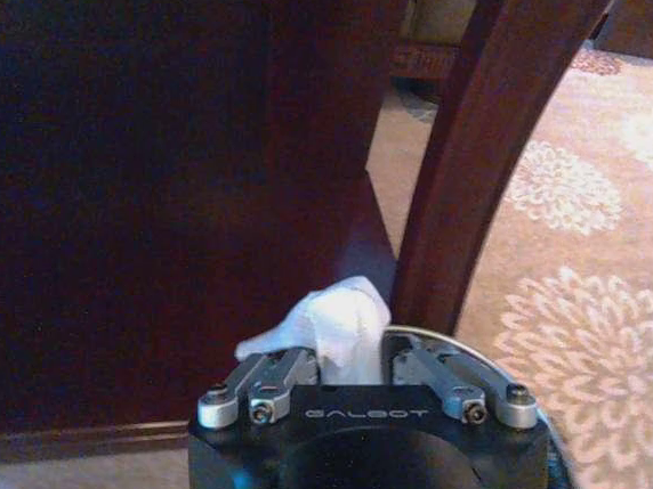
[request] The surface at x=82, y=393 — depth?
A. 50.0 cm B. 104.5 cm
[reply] A.
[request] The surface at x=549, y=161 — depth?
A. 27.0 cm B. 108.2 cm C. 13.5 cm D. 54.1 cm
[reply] B.
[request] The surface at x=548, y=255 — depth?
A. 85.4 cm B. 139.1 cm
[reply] A.
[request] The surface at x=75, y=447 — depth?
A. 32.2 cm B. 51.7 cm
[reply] B.
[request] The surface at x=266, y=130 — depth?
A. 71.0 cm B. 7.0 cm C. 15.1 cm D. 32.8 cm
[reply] A.
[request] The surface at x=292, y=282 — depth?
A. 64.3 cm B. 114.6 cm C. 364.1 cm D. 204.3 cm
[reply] A.
